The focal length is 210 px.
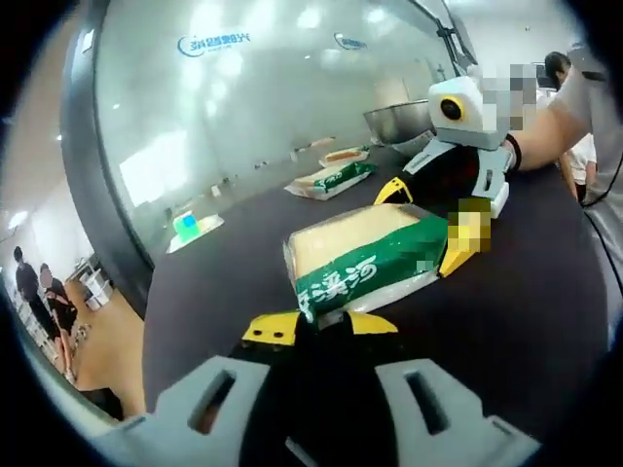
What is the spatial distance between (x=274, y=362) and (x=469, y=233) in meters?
0.143

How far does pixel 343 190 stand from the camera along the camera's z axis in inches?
13.92

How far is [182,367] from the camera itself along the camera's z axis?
11.9cm

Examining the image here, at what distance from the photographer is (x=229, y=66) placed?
436 millimetres

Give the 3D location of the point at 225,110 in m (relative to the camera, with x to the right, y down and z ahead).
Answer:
(-0.261, -0.331, 0.471)

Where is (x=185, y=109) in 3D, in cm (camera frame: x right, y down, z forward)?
(-35.7, -31.8, 40.1)

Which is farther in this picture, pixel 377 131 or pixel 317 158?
pixel 317 158

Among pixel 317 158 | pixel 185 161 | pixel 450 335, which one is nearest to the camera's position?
pixel 450 335

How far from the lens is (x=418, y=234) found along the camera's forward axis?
12.4 centimetres

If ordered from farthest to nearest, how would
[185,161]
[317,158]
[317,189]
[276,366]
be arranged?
[317,158], [185,161], [317,189], [276,366]

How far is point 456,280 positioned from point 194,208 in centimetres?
56.5

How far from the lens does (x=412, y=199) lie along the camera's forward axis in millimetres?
202

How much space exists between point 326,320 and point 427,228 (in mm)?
91

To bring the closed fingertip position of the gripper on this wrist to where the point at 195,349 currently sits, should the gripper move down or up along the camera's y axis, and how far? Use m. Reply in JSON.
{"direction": "down", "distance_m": 0.060}

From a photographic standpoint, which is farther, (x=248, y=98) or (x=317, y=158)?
(x=317, y=158)

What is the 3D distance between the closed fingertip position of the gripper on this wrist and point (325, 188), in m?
0.240

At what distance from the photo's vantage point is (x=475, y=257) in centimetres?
12.7

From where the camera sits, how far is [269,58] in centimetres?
50.2

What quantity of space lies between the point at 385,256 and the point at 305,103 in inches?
26.61

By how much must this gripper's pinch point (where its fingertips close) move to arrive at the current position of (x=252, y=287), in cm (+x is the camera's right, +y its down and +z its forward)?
(-6.5, 1.1, 7.5)

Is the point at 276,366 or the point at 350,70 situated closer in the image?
the point at 276,366

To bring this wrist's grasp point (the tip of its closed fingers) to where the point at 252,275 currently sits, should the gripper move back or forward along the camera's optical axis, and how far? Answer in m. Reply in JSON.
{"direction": "forward", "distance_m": 0.095}

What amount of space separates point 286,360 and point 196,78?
0.663 m

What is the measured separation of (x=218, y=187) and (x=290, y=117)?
0.321 m

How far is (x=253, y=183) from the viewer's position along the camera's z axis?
56.7 centimetres

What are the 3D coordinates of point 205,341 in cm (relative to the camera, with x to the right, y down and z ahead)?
(-10.1, 10.3, 14.5)

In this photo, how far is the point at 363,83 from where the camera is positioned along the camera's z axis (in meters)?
0.774
